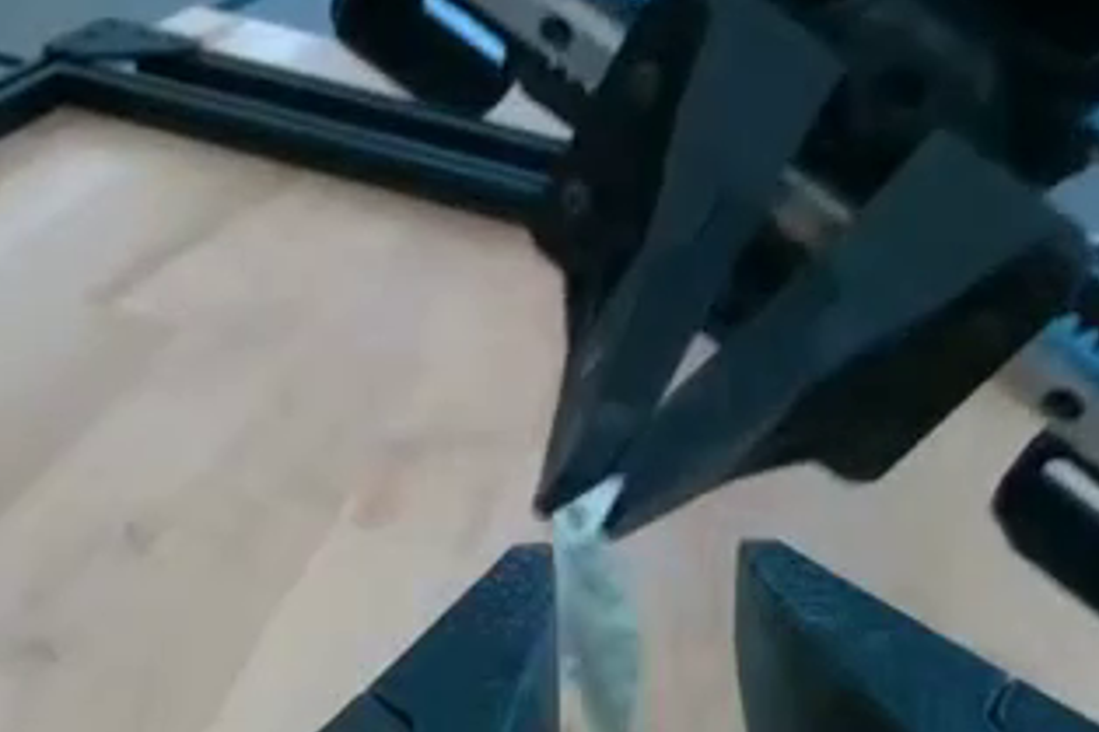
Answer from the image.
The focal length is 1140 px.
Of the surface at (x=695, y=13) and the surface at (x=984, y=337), the surface at (x=695, y=13) is higher.
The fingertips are 176 mm off the work surface.
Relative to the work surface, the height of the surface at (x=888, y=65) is 202 mm.
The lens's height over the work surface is 252 mm.
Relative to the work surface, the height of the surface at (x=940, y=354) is 171 mm.
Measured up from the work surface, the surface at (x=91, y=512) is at 0 mm.
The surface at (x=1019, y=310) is 180 mm above the work surface.
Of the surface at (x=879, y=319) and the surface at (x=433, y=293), the surface at (x=879, y=319) is higher.
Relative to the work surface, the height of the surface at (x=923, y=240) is 190 mm.
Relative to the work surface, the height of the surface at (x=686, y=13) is 205 mm.
